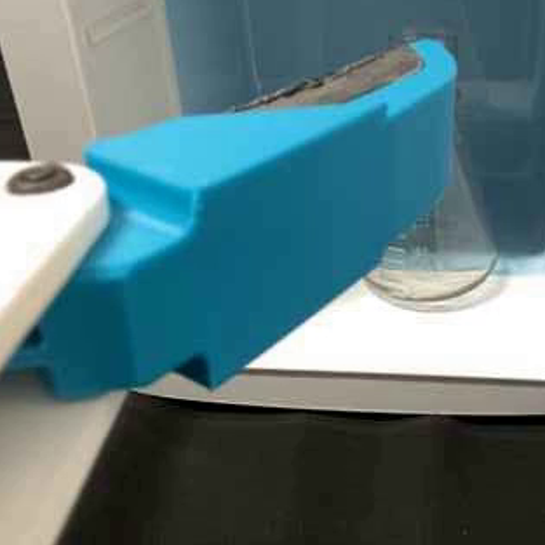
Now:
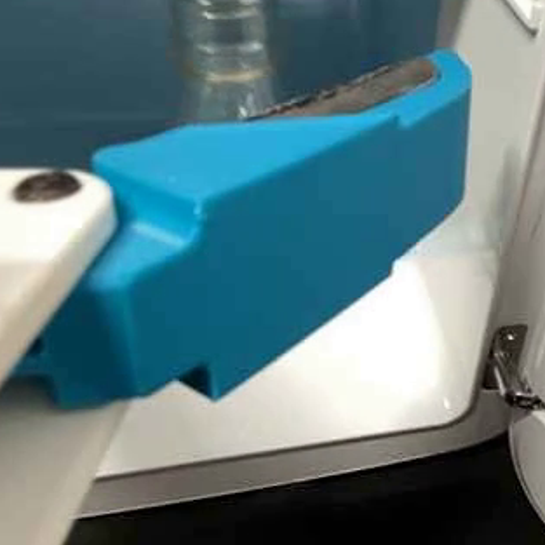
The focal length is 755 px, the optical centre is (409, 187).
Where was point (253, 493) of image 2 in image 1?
[405, 416]
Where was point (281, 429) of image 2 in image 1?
[428, 363]
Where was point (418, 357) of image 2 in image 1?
[540, 336]
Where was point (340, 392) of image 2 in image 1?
[475, 349]
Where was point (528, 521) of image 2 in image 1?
out of view
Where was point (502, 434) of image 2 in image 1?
out of view
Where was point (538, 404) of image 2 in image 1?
out of view
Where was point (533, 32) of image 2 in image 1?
out of view
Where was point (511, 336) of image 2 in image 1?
out of view
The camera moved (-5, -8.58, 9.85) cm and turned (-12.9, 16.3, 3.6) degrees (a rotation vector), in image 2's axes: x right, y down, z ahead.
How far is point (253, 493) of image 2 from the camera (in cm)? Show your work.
Same point in image 1: (405, 416)
Lens distortion: small
Corrected for the turn = (405, 416) rotated by (12.9, -16.3, -3.6) degrees = (197, 251)
Shift in y = 251 − 493 = -242 px
Pixels from centre = 251 − 187 = 64 px
Depth = (focal length × move down − pixels from centre × move ahead) ÷ shift = (755 × (-8.58) − 64 × 9.85) ÷ (-242) = (-6477.9 − 630.4) ÷ (-242) = -7108.3 ÷ (-242) = 29.4 cm
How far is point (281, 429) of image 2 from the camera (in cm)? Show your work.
Same point in image 1: (428, 363)
Lens distortion: small
Corrected for the turn = (428, 363) rotated by (12.9, -16.3, -3.6) degrees = (216, 197)
Shift in y = 197 − 429 = -232 px
Pixels from centre = 197 − 187 = 10 px
Depth = (focal length × move down − pixels from centre × move ahead) ÷ shift = (755 × (-8.58) − 10 × 9.85) ÷ (-232) = (-6477.9 − 98.5) ÷ (-232) = -6576.4 ÷ (-232) = 28.3 cm
